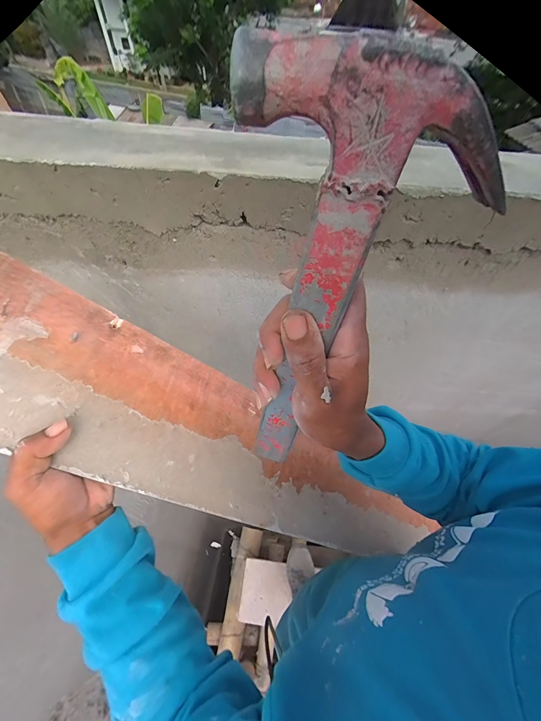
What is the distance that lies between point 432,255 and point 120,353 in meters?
0.428

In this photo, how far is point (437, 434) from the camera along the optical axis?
1.086 feet

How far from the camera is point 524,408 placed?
2.501 feet

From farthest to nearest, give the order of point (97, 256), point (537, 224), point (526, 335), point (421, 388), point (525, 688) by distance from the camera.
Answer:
point (421, 388), point (526, 335), point (97, 256), point (537, 224), point (525, 688)

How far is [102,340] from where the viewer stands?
0.297 metres

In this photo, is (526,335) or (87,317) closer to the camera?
(87,317)

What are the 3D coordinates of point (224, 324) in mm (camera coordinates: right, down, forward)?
(-88, -68, 562)

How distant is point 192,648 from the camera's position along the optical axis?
0.280 m

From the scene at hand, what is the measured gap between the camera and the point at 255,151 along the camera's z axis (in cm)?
37.2

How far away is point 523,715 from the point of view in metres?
0.126

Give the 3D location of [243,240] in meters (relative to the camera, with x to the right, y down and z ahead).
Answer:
(-0.039, -0.169, 0.416)

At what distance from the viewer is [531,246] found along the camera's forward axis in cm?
39.9

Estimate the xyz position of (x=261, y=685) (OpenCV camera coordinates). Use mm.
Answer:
(-31, 1184, 1074)

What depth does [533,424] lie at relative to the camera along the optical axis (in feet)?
2.661

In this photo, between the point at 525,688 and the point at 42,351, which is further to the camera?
the point at 42,351

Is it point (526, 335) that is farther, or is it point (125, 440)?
point (526, 335)

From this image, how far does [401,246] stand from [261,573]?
1.238 m

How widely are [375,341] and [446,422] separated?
0.409 metres

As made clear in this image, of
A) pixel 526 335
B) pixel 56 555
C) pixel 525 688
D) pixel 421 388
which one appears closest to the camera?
pixel 525 688

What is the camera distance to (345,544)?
0.434 metres

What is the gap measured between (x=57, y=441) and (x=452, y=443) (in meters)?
0.393

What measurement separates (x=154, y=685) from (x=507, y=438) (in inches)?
39.57

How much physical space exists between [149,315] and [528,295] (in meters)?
0.640
